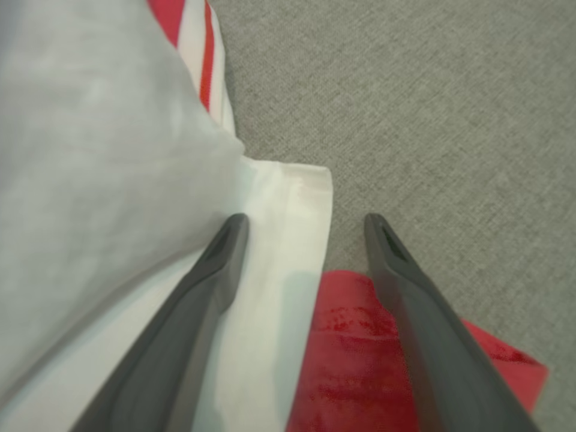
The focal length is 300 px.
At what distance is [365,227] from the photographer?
0.320 feet

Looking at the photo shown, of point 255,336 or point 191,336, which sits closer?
point 191,336

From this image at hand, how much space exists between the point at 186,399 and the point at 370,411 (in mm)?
48

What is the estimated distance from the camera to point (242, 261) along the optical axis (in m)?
0.10

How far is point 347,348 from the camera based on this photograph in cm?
8.4

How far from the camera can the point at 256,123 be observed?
115mm

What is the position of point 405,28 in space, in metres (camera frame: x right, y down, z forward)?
(0.053, -0.084, 0.125)

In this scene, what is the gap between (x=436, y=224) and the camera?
0.10 metres

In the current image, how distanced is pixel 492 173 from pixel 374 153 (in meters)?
0.04

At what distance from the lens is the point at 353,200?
4.06 inches

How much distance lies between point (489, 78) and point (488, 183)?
4.8 cm

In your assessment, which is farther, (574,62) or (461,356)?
(574,62)

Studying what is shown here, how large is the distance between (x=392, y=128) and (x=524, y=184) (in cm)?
5.2

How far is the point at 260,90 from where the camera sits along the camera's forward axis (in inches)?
4.71

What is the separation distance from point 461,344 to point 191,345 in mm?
57

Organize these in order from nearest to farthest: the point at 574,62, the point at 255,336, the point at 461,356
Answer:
1. the point at 461,356
2. the point at 255,336
3. the point at 574,62

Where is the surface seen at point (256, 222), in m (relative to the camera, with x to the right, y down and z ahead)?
(-0.011, 0.002, 0.103)

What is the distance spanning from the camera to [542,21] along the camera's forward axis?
12.3 centimetres

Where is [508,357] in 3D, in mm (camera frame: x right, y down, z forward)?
(63, 41, 81)

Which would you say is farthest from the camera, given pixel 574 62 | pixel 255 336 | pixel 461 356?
pixel 574 62

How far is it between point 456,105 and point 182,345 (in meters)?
0.12

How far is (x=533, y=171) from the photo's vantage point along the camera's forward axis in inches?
4.06
